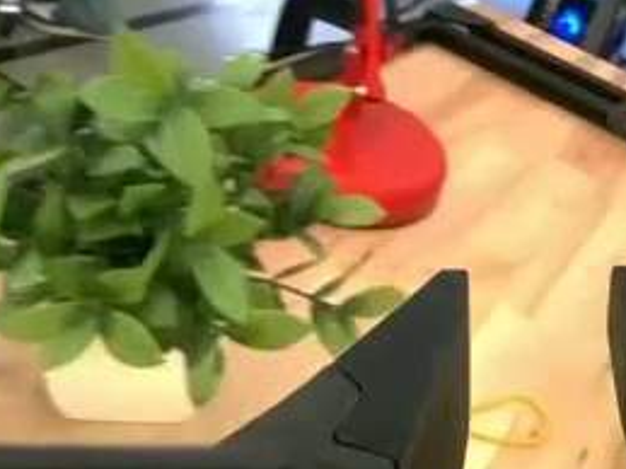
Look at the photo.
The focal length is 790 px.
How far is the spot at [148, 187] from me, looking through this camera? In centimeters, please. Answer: Roughly 25.5 cm.
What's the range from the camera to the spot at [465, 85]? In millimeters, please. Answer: Close to 714 mm.
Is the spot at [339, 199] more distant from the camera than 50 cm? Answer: No.
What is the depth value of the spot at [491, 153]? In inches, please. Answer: The depth is 24.3 in.
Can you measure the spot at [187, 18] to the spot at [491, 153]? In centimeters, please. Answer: My estimate is 224.0 cm.
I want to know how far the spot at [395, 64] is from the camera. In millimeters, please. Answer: The depth is 717 mm.
